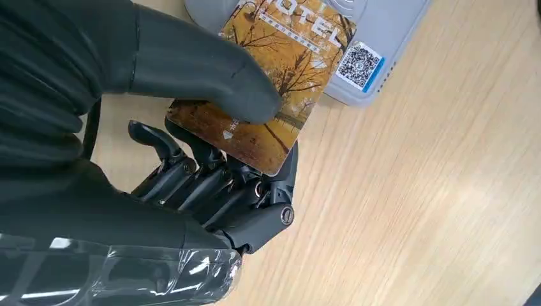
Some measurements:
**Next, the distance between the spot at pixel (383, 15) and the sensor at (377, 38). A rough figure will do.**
1 centimetre

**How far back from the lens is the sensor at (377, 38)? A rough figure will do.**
14 centimetres

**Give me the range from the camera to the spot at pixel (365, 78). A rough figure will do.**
15 centimetres

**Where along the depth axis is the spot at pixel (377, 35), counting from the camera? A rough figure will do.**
14 centimetres

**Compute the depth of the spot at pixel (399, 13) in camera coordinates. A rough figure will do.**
14 centimetres

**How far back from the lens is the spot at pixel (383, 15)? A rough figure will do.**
14 centimetres

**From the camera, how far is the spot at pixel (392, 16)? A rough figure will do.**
14 centimetres

